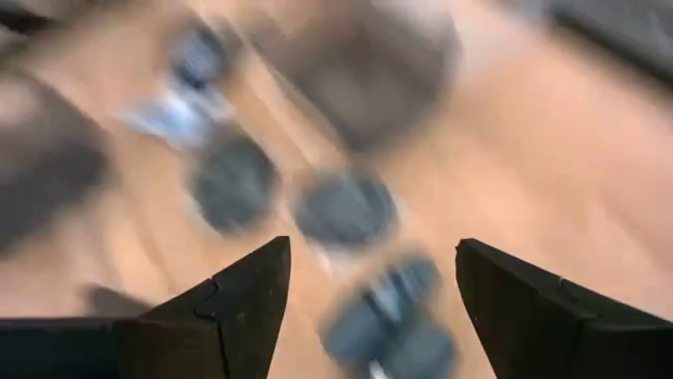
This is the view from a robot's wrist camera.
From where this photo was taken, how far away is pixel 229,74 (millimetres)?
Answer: about 410 mm
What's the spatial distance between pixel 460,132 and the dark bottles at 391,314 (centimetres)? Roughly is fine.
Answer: about 18 cm
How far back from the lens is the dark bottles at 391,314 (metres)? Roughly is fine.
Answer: about 0.28 m
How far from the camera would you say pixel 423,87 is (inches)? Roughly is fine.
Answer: about 14 in
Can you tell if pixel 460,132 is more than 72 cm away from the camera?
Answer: no
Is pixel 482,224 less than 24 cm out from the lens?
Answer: no
